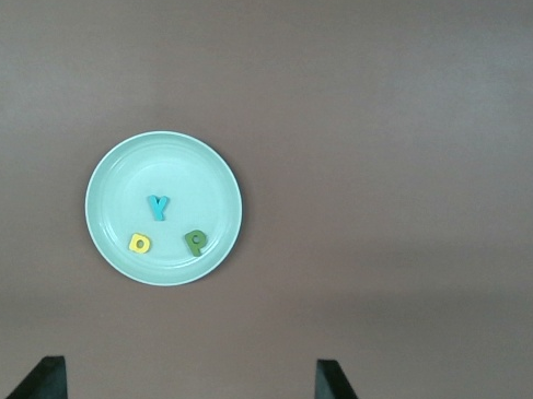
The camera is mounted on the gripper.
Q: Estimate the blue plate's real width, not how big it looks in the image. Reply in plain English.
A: Probably around 19.8 centimeters.
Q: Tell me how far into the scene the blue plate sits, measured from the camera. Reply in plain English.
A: About 56.7 centimeters.
